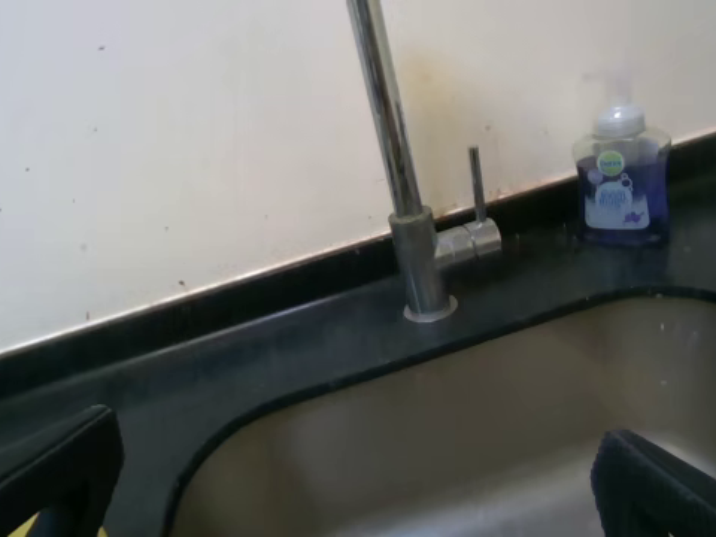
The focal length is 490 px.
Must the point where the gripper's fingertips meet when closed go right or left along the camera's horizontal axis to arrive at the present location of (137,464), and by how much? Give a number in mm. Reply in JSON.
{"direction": "left", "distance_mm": 161}

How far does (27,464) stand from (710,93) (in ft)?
2.13

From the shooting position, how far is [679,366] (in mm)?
395

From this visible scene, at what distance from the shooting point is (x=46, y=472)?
7.4 cm

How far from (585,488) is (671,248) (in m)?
0.22

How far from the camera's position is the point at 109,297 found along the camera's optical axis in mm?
485

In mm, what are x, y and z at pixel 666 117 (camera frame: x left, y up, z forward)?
(-328, 161, 518)

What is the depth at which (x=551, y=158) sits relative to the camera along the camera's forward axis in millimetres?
512

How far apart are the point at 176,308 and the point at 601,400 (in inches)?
15.81

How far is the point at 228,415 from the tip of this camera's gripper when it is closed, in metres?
0.30

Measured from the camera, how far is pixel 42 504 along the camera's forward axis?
0.239ft

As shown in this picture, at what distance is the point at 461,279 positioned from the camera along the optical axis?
0.47 m

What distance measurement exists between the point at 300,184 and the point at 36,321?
0.30 metres

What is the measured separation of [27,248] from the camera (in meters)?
0.46

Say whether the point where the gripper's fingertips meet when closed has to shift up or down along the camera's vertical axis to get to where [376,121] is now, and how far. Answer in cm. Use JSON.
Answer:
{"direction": "up", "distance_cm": 14.3}

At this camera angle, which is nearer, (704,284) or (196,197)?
(704,284)

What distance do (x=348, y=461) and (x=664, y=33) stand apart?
1.674 feet

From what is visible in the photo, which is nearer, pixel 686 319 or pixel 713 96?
pixel 686 319

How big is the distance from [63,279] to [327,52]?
33.2 cm

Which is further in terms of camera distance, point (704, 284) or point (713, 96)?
point (713, 96)

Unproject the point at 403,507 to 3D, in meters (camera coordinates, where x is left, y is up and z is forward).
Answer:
(-0.039, -0.207, 0.418)

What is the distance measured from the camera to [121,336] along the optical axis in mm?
480

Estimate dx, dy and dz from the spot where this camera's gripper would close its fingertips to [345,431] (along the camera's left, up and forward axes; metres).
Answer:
(0.010, -0.099, 0.289)

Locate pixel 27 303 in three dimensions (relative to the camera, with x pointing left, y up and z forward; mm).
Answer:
(325, -34, 476)

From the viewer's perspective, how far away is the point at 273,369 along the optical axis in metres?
0.41
